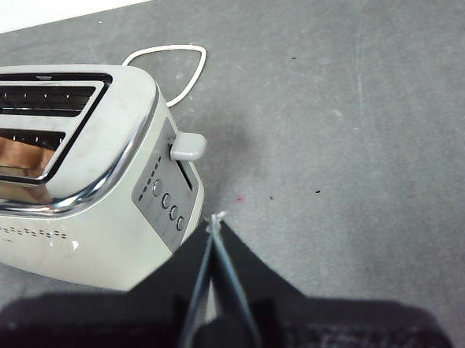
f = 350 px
Spatially speaking, is the toaster at [82, 188] on the right-hand side of the gripper? No.
How should the gripper move laterally to back off from the grey button at [158, 186]: to the right or to the left? right
Does moving the gripper forward 0.3 m result in the fingertips passing the grey button at [158, 186]? Yes.
